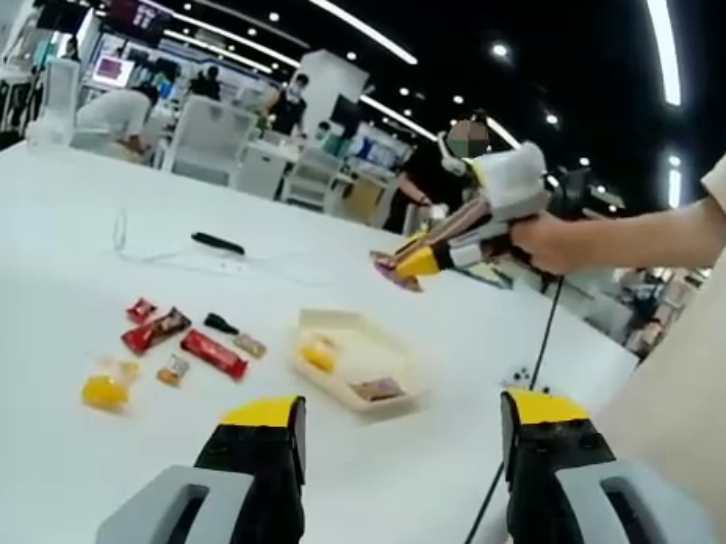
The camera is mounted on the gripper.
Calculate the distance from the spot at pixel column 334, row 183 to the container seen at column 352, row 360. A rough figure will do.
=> 10 feet.
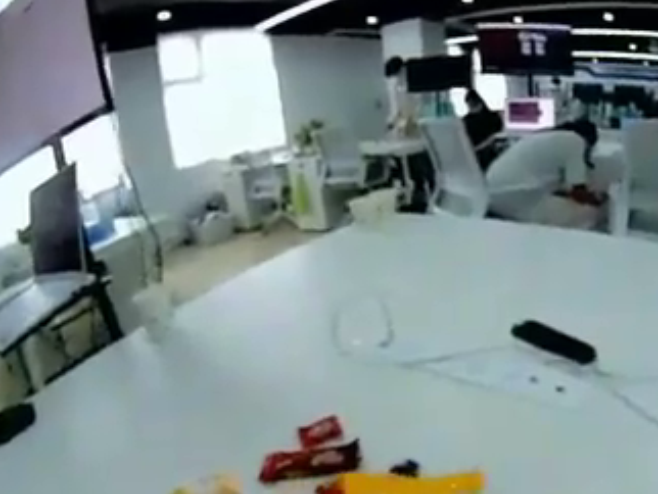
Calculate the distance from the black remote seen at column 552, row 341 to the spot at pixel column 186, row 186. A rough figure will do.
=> 17 feet.
